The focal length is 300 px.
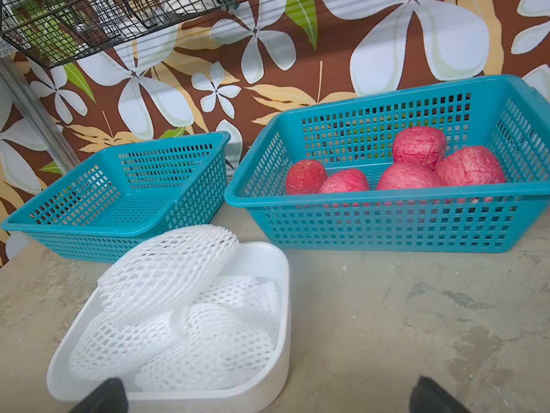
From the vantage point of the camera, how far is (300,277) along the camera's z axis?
37.6 centimetres

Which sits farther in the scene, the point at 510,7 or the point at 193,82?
the point at 193,82

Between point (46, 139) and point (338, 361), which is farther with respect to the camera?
point (46, 139)

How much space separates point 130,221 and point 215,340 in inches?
16.89

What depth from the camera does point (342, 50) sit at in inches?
19.03

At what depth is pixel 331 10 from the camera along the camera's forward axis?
45.9cm

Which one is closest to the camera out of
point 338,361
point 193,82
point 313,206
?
point 338,361

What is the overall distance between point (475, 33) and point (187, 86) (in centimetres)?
47.3

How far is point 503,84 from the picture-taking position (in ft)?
1.37

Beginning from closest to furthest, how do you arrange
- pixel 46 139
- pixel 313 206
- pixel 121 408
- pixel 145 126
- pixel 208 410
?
pixel 121 408, pixel 208 410, pixel 313 206, pixel 145 126, pixel 46 139

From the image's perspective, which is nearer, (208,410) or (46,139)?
(208,410)

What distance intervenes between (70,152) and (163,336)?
0.72 meters

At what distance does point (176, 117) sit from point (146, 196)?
0.17 m

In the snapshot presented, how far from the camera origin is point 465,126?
18.30 inches

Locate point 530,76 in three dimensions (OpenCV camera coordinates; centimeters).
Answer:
(35.7, -16.8, 43.9)

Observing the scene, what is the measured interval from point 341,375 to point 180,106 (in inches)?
21.60

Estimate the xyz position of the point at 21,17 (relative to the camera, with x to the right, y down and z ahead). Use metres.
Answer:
(-0.494, -0.339, 0.583)

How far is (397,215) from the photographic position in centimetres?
31.8

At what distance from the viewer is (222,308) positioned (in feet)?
0.91

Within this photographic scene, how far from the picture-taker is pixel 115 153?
2.136ft

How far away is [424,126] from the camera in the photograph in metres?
0.44

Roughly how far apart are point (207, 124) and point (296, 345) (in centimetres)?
46.4

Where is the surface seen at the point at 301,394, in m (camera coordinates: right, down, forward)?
(0.024, 0.163, 0.268)
